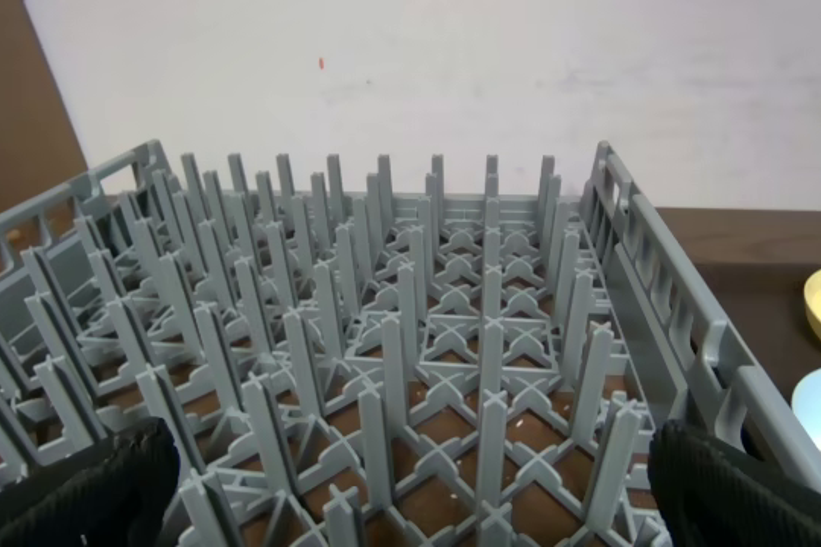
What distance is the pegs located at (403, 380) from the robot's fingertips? Approx. 186 millimeters.
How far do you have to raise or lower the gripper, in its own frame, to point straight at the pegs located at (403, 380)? Down 105 millimeters.
